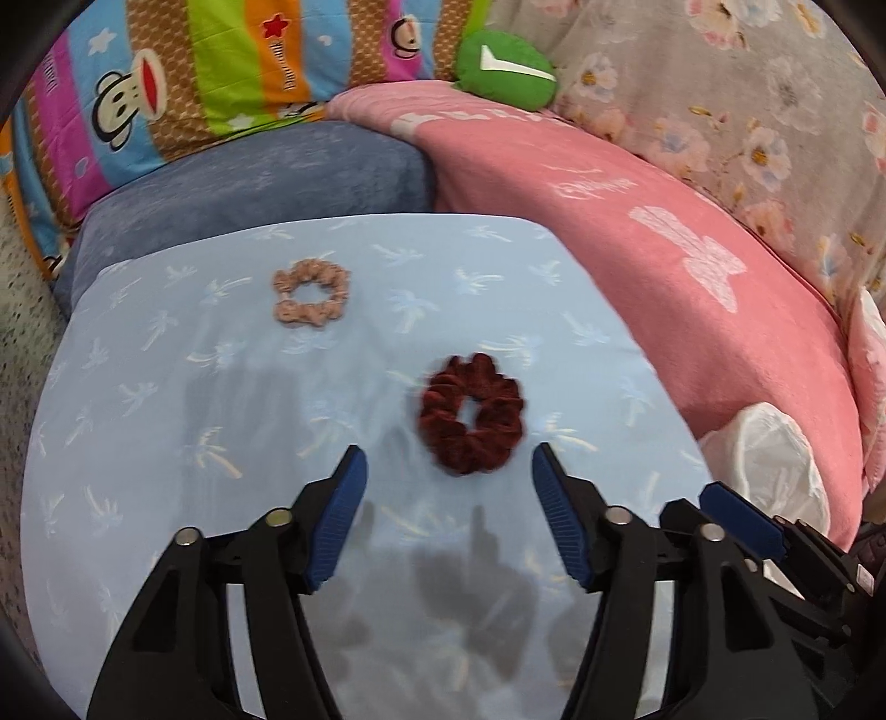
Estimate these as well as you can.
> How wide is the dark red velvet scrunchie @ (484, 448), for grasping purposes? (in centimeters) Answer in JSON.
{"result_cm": 7.2}
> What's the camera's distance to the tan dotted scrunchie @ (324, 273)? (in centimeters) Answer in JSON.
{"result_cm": 27.9}
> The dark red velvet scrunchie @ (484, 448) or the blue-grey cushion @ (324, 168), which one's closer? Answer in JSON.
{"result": "dark red velvet scrunchie"}
